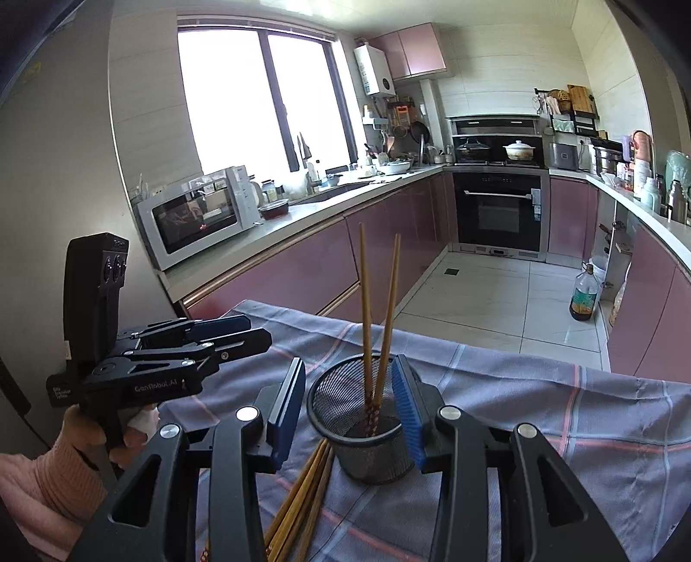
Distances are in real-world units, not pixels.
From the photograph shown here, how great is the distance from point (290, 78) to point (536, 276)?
237.9 centimetres

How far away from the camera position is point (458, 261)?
83.48 inches

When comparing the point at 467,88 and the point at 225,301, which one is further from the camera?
the point at 467,88

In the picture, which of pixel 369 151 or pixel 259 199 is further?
pixel 369 151

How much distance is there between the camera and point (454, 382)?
0.283m

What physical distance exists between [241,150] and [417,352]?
1528mm

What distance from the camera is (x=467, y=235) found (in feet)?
6.991

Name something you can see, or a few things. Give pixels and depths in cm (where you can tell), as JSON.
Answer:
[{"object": "microwave", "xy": [199, 215], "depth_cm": 76.6}, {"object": "black mesh cup", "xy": [362, 432]}, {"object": "pink sleeve", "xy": [64, 475]}, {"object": "blue-grey checked cloth", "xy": [561, 410], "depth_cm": 19.9}]

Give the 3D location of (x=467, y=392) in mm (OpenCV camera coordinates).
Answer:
(136, 105, 265)

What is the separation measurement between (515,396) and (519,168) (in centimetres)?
204.1

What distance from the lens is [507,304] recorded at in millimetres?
1493

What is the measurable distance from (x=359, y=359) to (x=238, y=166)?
91.3 cm

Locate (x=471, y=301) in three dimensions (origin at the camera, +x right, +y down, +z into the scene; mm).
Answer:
(820, 12, 1613)

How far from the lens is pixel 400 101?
210.1 centimetres

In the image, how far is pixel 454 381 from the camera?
0.284m

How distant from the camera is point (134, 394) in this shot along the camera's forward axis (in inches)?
4.32

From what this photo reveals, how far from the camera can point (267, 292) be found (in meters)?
0.825

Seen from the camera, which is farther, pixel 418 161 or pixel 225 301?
pixel 418 161
